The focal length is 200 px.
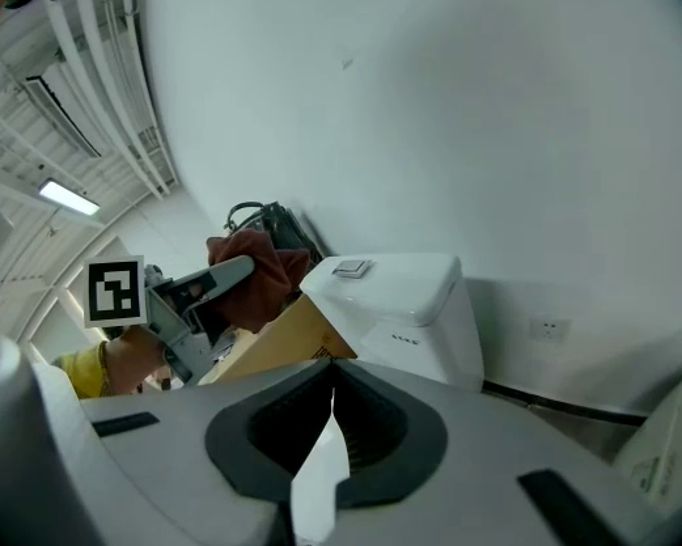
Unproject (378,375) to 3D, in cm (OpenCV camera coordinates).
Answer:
(1.8, 4.8, 8.7)

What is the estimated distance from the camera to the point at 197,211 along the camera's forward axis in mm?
3004

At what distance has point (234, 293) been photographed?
8.81 inches

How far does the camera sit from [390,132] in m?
0.283

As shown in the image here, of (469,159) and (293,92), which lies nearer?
(469,159)

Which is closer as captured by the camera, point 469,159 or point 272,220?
point 469,159

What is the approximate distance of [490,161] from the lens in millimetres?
215

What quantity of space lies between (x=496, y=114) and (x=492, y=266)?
0.258 metres

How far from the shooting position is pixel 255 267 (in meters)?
0.241

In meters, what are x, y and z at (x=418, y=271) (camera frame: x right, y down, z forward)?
(0.108, -0.001, 0.267)

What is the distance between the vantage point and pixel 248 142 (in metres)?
0.581

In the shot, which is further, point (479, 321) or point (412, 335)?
point (479, 321)

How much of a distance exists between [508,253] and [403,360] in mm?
267

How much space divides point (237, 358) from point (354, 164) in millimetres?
605

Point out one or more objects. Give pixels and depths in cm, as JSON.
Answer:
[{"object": "cardboard box", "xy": [282, 345], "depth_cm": 59.0}, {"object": "toilet", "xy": [407, 307], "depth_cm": 23.0}]

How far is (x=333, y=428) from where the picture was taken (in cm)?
43.4

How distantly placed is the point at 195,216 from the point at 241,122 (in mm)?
3416

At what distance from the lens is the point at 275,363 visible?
58.0cm
